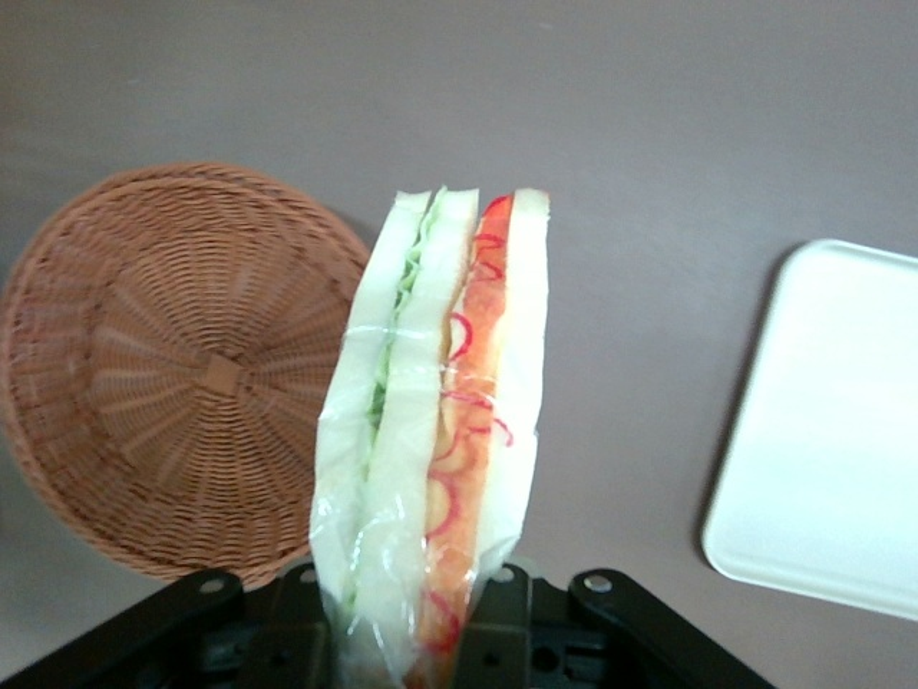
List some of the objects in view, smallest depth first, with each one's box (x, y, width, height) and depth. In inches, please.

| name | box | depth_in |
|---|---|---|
| brown wicker basket | [0, 164, 367, 422] | 16.4 |
| white plastic tray | [703, 240, 215, 379] | 16.8 |

